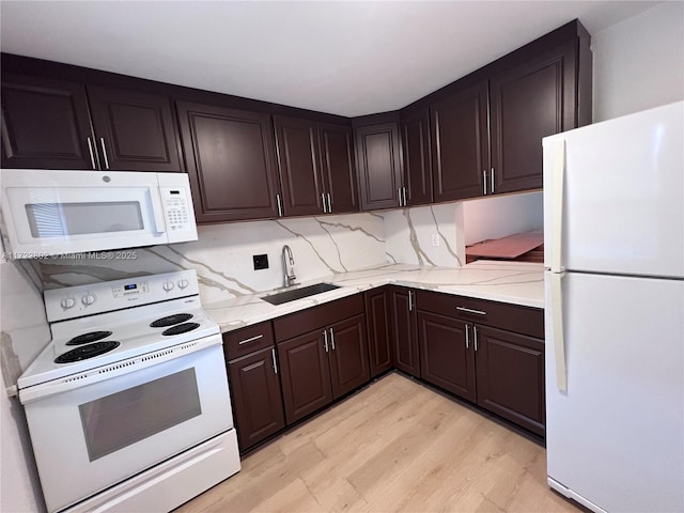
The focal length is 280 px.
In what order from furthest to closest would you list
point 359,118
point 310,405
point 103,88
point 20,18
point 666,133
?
point 359,118
point 310,405
point 103,88
point 20,18
point 666,133

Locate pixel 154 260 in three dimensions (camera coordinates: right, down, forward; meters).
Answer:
(-1.20, 0.02, 1.80)

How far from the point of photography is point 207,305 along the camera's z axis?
2002mm

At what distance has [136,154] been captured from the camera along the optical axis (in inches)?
59.9

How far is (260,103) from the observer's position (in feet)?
6.31

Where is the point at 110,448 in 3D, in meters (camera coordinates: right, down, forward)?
(-1.01, 0.84, 1.23)

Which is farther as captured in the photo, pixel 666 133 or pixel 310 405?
pixel 310 405

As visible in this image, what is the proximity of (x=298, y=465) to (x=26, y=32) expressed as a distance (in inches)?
93.9

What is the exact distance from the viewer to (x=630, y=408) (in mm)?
1043

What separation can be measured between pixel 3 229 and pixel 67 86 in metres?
0.74

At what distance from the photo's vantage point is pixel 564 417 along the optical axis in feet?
4.09

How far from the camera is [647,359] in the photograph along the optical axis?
985 mm

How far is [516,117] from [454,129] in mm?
397

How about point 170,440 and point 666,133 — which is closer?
point 666,133

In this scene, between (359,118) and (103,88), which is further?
(359,118)

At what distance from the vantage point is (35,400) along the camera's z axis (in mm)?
1068

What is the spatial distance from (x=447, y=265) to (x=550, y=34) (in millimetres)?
1608

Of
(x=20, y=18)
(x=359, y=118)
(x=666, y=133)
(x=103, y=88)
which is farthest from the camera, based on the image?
(x=359, y=118)

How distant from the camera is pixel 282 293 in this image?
2227mm

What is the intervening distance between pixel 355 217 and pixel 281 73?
142 cm

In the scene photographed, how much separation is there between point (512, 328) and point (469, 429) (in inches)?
28.4

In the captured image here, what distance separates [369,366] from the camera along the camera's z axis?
2.26 meters

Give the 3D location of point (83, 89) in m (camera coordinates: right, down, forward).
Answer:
(-1.28, -0.83, 1.39)
